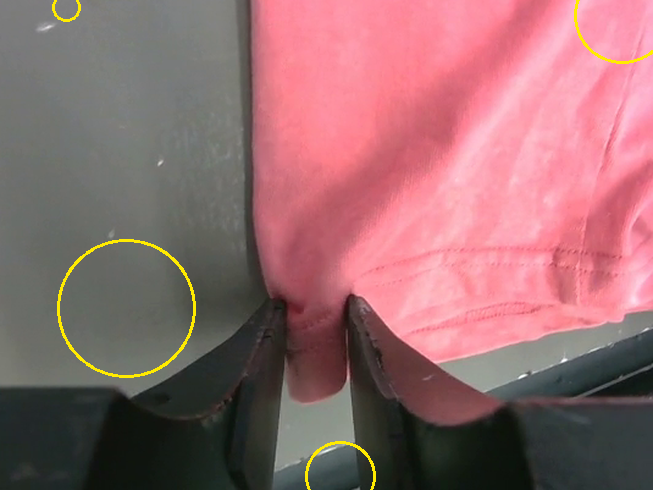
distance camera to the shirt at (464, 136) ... 5.8 inches.
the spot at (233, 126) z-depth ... 5.2 inches.
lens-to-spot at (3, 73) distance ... 4.2 inches.
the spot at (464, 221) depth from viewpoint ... 6.4 inches.
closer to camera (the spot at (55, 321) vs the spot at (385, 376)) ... The spot at (385, 376).
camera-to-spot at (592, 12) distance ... 6.4 inches.
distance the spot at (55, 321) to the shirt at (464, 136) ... 5.1 inches.
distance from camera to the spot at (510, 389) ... 8.3 inches.
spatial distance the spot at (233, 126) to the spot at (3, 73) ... 2.2 inches.
